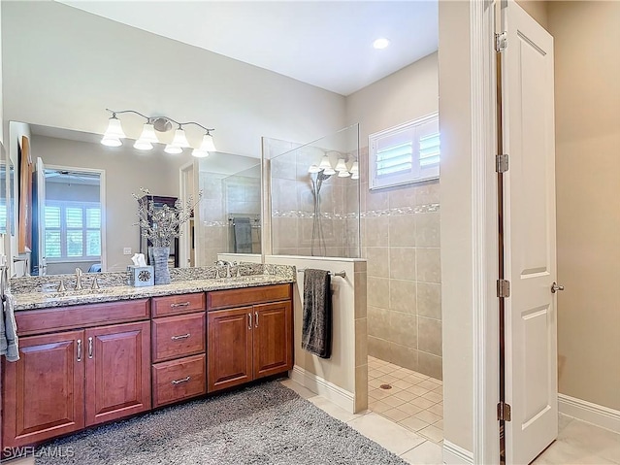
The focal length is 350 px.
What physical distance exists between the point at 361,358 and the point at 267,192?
1.77 meters

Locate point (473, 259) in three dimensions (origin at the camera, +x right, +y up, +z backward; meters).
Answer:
(0.80, -0.13, -1.70)

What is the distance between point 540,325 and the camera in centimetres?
190

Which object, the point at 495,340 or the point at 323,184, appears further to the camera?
the point at 323,184

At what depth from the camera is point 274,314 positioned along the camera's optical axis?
2.85m

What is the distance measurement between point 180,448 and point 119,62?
2.74 metres

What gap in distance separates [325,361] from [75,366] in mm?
1599

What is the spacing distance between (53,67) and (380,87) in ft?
9.32

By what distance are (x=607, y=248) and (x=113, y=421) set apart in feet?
10.8

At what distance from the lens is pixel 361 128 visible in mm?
3876

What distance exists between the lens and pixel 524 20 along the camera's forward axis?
6.02 feet

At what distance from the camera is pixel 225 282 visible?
9.12ft

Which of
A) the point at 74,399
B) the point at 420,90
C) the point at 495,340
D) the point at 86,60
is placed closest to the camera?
the point at 495,340

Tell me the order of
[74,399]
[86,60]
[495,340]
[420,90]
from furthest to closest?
[420,90], [86,60], [74,399], [495,340]

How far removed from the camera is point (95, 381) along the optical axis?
2.09 metres

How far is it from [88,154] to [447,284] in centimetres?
264

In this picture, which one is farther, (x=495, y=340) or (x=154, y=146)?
(x=154, y=146)

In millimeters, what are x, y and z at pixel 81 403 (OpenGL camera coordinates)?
(-1322, -990, -2041)

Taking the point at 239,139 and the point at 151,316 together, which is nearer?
the point at 151,316

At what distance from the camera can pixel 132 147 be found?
110 inches

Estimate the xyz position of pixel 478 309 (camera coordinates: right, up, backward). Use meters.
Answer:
(0.81, -0.37, -1.69)

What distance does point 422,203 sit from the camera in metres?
3.13

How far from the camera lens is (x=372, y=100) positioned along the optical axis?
12.4 feet
